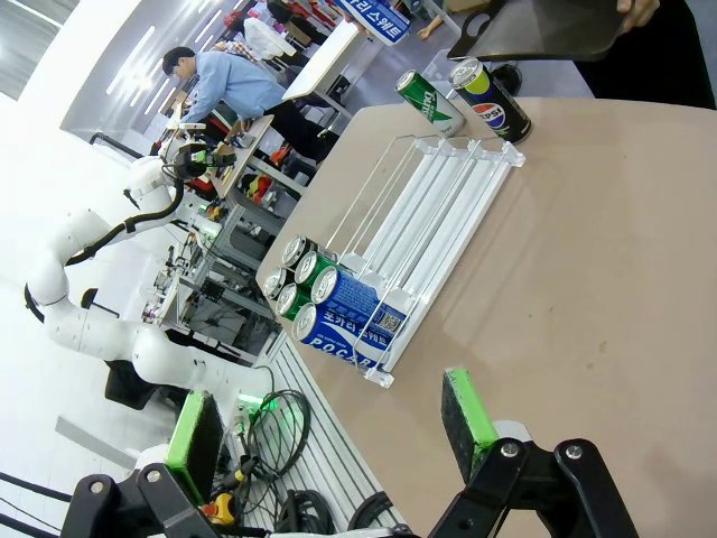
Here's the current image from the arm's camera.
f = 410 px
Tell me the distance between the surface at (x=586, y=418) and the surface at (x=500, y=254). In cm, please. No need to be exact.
My estimate is 24 centimetres.
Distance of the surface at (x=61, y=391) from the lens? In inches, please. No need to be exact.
It's roughly 90 inches from the lens.
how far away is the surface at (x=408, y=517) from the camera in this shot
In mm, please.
Around 422 millimetres.
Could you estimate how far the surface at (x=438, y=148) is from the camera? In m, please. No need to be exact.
0.68 metres, roughly.
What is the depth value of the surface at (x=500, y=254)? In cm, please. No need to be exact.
I'd estimate 50 centimetres.
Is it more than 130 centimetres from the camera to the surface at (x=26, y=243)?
Yes.
